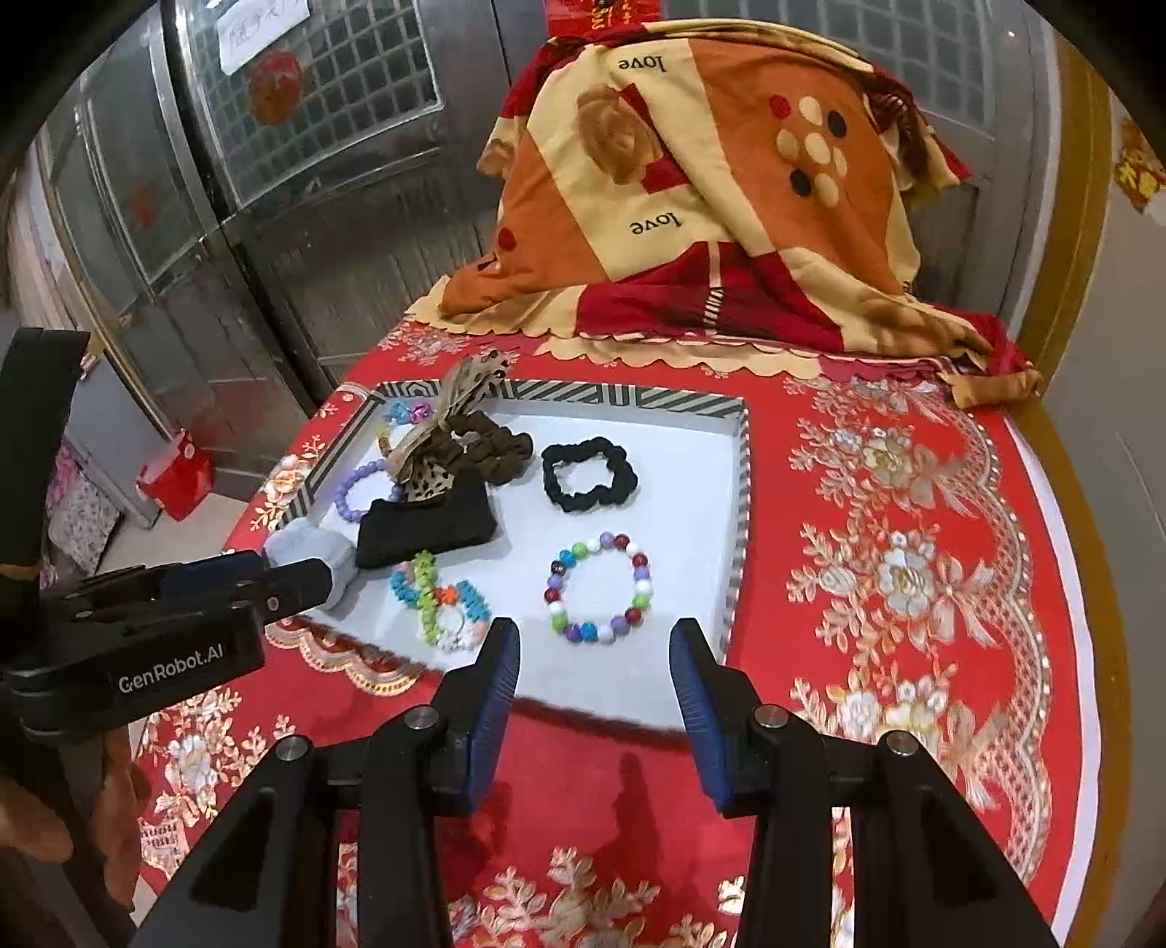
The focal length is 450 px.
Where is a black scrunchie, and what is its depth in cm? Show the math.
Pixel: (556, 456)
Endpoints: (544, 482), (631, 467)
Span in the image = √((631 − 544)² + (482 − 467)²) = 88 px
Actual span ≈ 6.1 cm
Distance = focal length × actual span / span in the image = 450 × 6.1 / 88 = 31.2 cm
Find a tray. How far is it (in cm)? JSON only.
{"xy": [686, 443], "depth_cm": 32.9}
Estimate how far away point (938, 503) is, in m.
0.27
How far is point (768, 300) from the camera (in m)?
0.41
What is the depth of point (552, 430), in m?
0.35
